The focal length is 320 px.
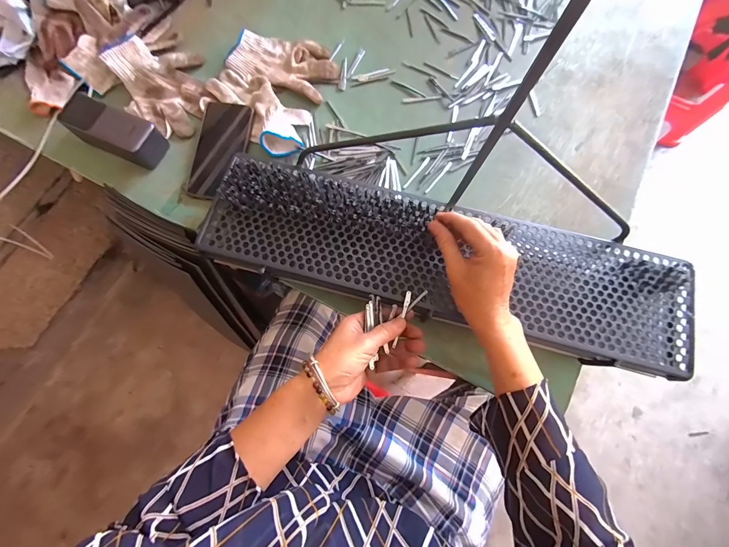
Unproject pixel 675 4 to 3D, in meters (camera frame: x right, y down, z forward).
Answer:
(0.588, -0.510, 0.600)

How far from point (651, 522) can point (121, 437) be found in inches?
65.60

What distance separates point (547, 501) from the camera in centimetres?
27.5

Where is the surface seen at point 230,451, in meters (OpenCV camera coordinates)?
(-0.127, 0.168, 0.299)

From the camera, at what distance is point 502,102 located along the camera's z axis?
21.01 inches

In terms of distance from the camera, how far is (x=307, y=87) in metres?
0.51

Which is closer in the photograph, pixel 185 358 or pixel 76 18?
pixel 76 18

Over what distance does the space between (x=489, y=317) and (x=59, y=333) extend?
1243 mm

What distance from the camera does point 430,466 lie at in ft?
1.42

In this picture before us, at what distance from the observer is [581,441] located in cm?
101.9

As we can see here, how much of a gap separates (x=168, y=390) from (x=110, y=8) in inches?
37.58

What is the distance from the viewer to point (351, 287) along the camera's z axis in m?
0.39

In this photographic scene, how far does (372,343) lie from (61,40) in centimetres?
70.0

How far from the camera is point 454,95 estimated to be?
0.54 metres

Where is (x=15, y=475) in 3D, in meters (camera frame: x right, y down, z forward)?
(-1.027, 0.595, 0.934)

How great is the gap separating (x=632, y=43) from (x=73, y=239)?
1.35 meters

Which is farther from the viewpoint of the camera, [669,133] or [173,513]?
[669,133]

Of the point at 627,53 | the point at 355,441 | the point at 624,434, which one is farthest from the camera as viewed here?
the point at 624,434

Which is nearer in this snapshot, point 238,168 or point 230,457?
point 230,457

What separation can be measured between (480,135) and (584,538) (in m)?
0.51

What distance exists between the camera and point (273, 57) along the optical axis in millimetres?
543

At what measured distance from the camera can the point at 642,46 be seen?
1.892ft

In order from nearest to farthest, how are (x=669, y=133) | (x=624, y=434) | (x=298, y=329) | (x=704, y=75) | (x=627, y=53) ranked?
(x=298, y=329) < (x=627, y=53) < (x=624, y=434) < (x=669, y=133) < (x=704, y=75)
